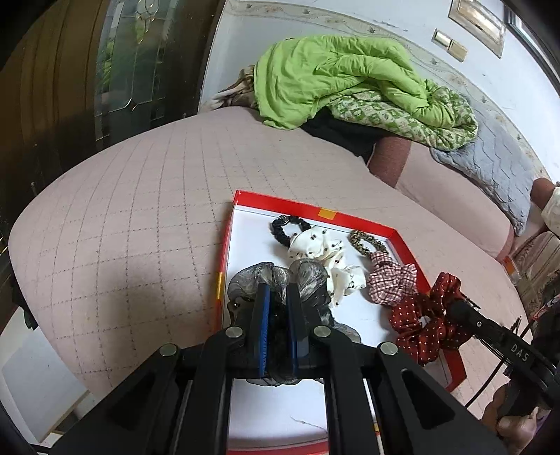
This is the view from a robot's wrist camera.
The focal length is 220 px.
### Need depth of the surface at (x=326, y=170) from the camera.
A) 18.7 inches
B) 10.4 inches
C) 5.8 inches
D) 3.3 inches
A

### Quick one: the surface at (x=342, y=69) nearer the lens than the surface at (x=443, y=218)?
A) Yes
B) No
A

### depth of the surface at (x=166, y=92)
A) 26.7 inches
B) 215.5 inches
C) 107.5 inches
D) 53.6 inches
A

### Camera-to-surface at (x=315, y=61) range?
A) 20.4 inches
B) 9.8 inches
A

